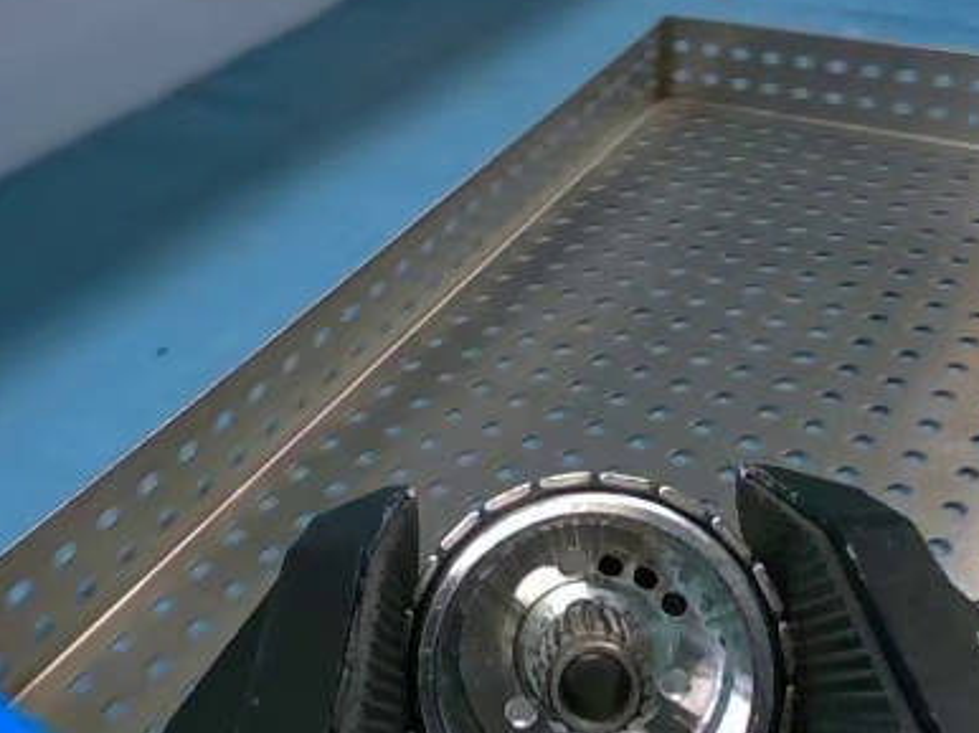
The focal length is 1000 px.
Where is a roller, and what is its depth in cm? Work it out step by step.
Location: (597, 665)
Endpoints: (412, 675), (787, 675)
Size in the image = 787 − 412 = 375 px
Actual size ≈ 3.1 cm
Depth = focal length × actual size / size in the image = 1000 × 3.1 / 375 = 8.3 cm
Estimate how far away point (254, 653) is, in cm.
7.1
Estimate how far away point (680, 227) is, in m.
0.396
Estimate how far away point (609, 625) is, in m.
0.085
